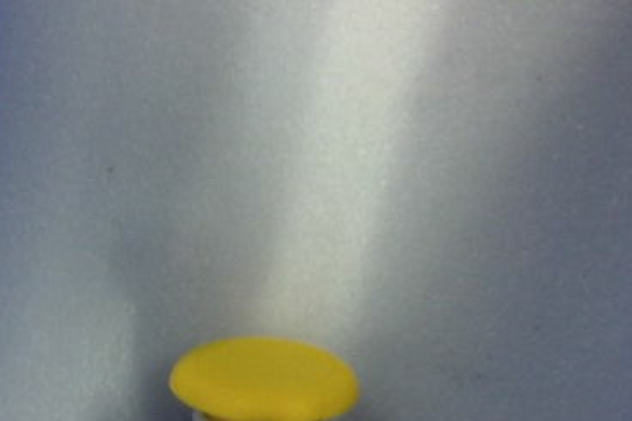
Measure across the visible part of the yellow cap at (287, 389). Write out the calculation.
Physical size: about 4.1 cm
Edge pixels: (172, 389), (358, 389)
Size in pixels = 358 - 172 = 186 px
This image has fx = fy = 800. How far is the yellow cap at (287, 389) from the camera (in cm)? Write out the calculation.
Distance from the camera = focal length * physical size / size in pixels = 800 * 4.1 / 186 = 17.6 cm
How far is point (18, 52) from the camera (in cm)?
17.9
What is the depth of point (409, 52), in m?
0.17
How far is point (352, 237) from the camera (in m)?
0.18
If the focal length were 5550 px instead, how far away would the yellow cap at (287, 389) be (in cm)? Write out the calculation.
Distance from the camera = focal length * physical size / size in pixels = 5550 * 4.1 / 186 = 122.3 cm
